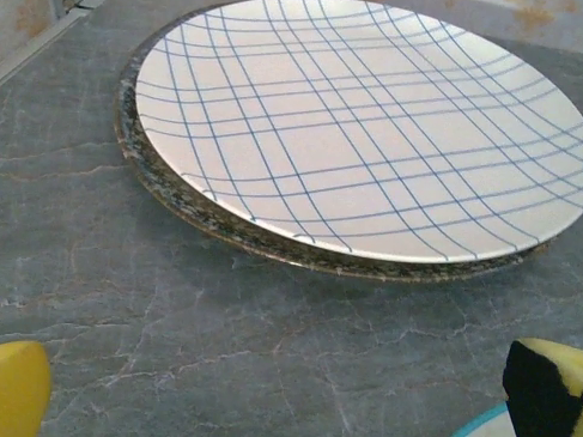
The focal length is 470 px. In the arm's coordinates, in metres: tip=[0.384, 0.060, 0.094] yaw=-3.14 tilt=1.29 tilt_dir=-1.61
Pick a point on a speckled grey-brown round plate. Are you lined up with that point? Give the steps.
Speckled grey-brown round plate: pixel (200, 211)
Spot straight below the gripper: below the picture
Offset right in the picture ≈ -0.024 m
Offset up in the picture ≈ 0.101 m
Picture right, in the arm's axes = (cos(yaw), sin(yaw)) = (cos(-3.14), sin(-3.14)) = (-1.000, -0.002)
Picture up, in the arm's axes = (-sin(yaw), cos(yaw)) = (0.002, -1.000)
Move = offset right × picture right + offset up × picture up = -0.024 × (-1.000, -0.002) + 0.101 × (0.002, -1.000) = (0.024, -0.101) m
Goal = tip + move = (0.384, 0.060) + (0.024, -0.101) = (0.408, -0.041) m
Length of the move = √(0.024² + (-0.101)²) = 0.104 m
Lined up (within 0.02 m)? 0.104 ≥ 0.02, so no
